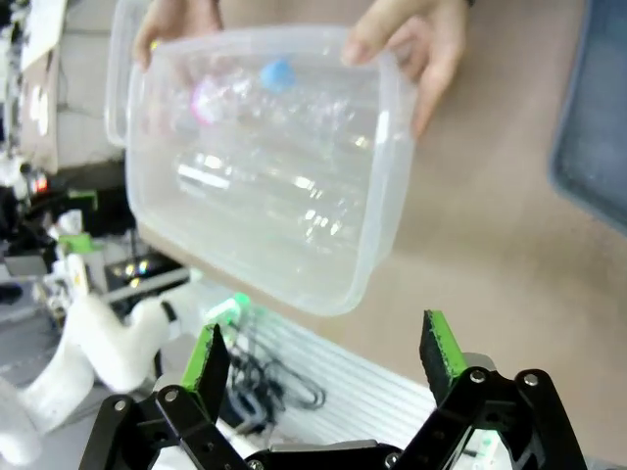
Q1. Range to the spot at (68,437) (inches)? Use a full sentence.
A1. The spot at (68,437) lies at roughly 89.2 in from the camera.

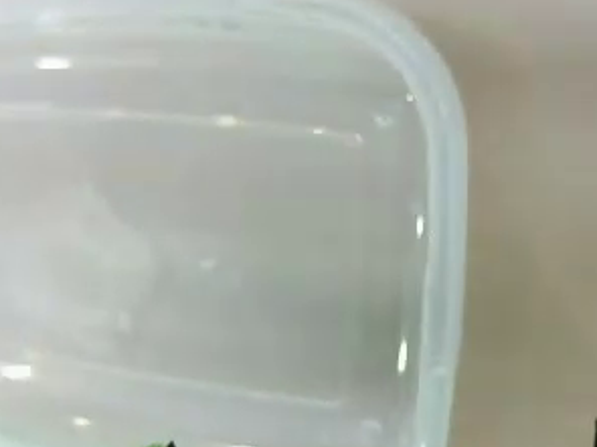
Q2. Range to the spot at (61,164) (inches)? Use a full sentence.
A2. The spot at (61,164) lies at roughly 12.1 in from the camera.

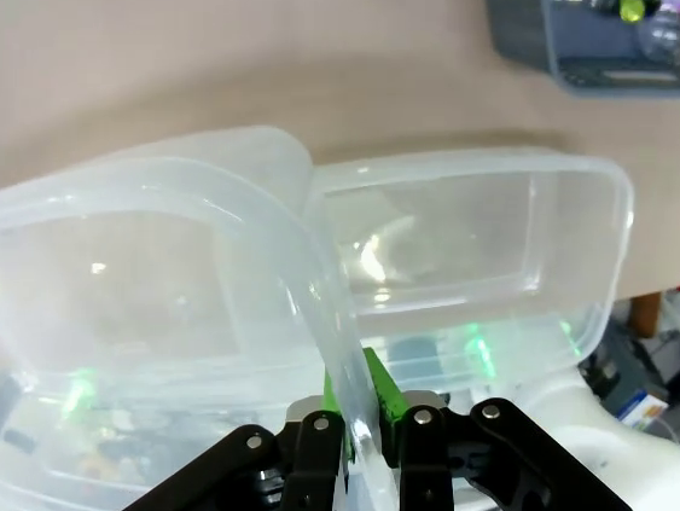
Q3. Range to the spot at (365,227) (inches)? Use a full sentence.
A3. The spot at (365,227) lies at roughly 16.0 in from the camera.

